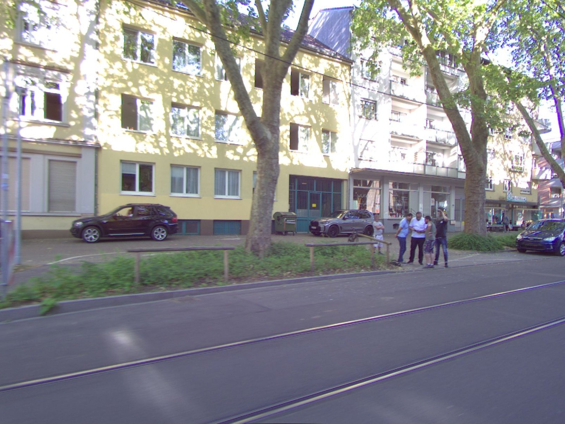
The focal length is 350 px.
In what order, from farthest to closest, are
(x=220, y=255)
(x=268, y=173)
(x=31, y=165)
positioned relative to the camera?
(x=31, y=165), (x=268, y=173), (x=220, y=255)

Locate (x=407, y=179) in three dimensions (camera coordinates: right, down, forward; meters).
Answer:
(10.70, -2.64, 29.67)

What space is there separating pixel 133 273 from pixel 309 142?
63.8 feet

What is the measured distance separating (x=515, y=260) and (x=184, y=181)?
659 inches

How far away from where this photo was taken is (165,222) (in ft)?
56.4

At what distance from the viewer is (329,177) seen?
2600 centimetres

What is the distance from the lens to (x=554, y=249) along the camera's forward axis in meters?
15.3

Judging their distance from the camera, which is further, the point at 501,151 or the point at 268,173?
the point at 501,151

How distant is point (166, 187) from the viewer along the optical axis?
1979 cm

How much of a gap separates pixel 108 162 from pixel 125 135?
5.39 feet

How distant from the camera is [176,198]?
2006cm

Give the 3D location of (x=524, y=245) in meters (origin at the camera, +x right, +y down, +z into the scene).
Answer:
(11.13, 1.46, 15.92)

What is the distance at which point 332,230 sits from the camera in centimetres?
2184

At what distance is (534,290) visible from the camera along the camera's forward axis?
7162 mm

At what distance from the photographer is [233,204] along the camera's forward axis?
858 inches

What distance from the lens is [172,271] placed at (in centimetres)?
793

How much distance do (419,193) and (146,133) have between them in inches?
887

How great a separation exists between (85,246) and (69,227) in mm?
2925

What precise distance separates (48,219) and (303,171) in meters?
15.2

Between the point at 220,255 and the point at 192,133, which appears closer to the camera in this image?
the point at 220,255

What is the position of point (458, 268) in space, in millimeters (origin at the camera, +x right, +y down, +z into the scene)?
(5426, 1668, 10716)

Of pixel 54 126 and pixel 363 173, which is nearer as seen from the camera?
pixel 54 126

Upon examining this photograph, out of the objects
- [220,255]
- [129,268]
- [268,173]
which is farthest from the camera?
[268,173]
